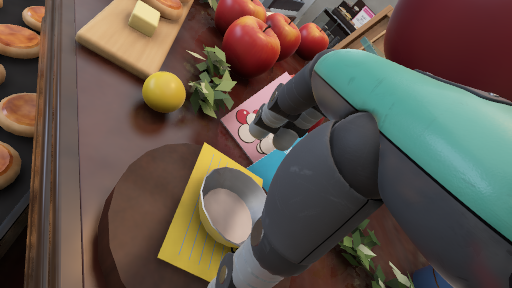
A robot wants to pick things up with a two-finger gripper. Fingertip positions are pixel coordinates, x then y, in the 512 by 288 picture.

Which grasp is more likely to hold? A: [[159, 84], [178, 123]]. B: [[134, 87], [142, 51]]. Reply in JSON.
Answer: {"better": "A", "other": "finger_hits_object"}

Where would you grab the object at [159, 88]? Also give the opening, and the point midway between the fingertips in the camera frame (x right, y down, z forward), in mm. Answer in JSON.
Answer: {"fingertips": [[129, 108], [191, 110]], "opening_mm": 74, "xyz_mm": [-97, -36, 302]}

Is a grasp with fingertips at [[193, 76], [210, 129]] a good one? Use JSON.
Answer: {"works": true}

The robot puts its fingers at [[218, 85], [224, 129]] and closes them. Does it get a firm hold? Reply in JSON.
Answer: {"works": true}

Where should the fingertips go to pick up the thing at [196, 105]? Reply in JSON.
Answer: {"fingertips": [[191, 80], [223, 123]]}

